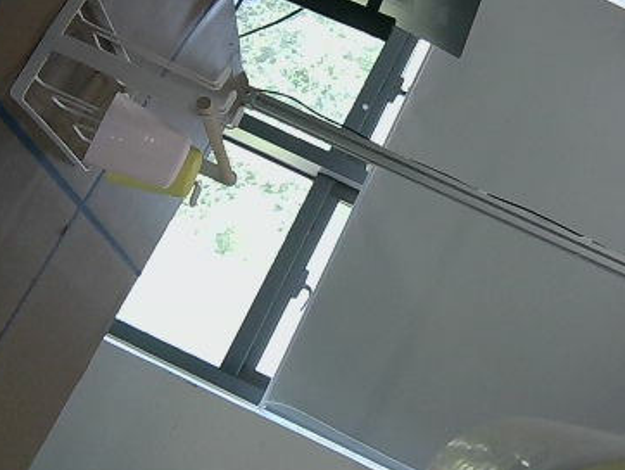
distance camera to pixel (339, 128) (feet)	5
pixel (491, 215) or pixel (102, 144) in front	pixel (102, 144)
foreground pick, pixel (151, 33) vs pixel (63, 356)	pixel (151, 33)
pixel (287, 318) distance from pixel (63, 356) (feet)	5
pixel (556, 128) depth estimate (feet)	9
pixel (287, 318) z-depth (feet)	9
